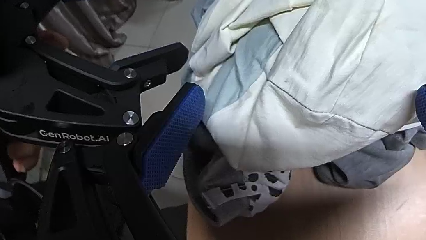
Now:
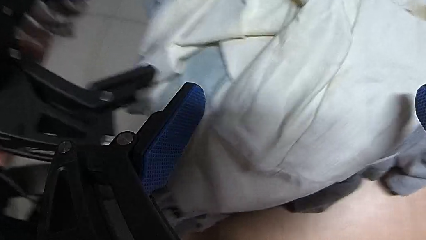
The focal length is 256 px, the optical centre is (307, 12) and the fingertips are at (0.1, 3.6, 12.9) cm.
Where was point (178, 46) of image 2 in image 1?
[230, 30]
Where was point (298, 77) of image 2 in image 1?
[344, 23]
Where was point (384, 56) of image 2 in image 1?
[418, 9]
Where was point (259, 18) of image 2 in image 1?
out of view
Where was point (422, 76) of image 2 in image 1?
out of view
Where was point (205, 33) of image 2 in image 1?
[257, 12]
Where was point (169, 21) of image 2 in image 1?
[218, 17]
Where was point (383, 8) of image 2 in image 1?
out of view
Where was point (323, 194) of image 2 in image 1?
[377, 164]
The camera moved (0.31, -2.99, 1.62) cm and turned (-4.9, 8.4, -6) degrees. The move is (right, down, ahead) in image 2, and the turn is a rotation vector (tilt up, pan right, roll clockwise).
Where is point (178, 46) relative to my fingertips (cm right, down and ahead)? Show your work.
Match in image 1: (230, 30)
Lens distortion: too large to triangulate
Depth by eye: about 13.6 cm
Right of the camera: about -7.6 cm
Down from the camera: about 2.0 cm
Offset = (right, down, depth) - fingertips = (-7.6, 2.0, 13.6) - (0.1, 3.6, 12.9) = (-7.7, -1.6, 0.7) cm
Between the fingers? no
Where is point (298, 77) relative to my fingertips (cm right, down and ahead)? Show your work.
Match in image 1: (344, 23)
Lens distortion: small
Without the rotation = (344, 23) rotated by (4.9, -8.4, 6) degrees = (306, 3)
Parallax in y = 3 - 77 = -74 px
Pixels from centre = 3 - 12 = -9 px
Depth = (focal length * move down - pixels from centre * move ahead) / parallax = (256 * (-2.99) - (-9) * 1.62) / (-74) = (-765.44 - (-14.58)) / (-74) = -750.86 / (-74) = 10.1 cm
Right of the camera = (x - centre x) * depth / focal length = (298 - 307) * 10.1 / 256 = -0.4 cm
Down from the camera = (y - centre y) * depth / focal length = (77 - 12) * 10.1 / 256 = 2.6 cm
Offset = (right, down, depth) - fingertips = (-0.4, 2.6, 10.1) - (0.1, 3.6, 12.9) = (-0.5, -1.0, -2.8) cm
Between the fingers? maybe
